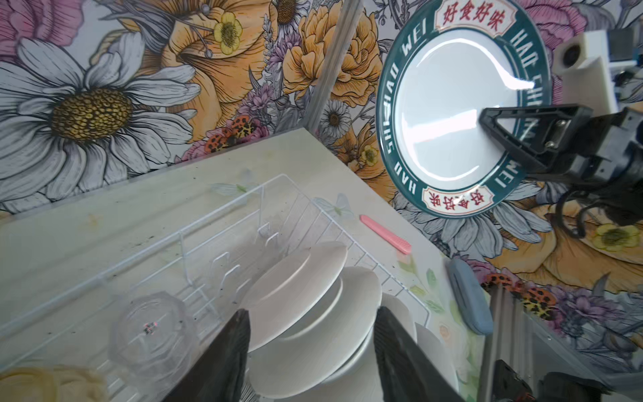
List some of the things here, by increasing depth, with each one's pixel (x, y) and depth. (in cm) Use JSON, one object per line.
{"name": "clear glass", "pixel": [154, 338], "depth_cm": 22.4}
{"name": "white wire dish rack", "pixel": [209, 264], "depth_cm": 39.3}
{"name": "blue-gray plastic object", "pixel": [474, 310], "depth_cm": 48.6}
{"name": "pink marker", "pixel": [402, 245], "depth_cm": 56.1}

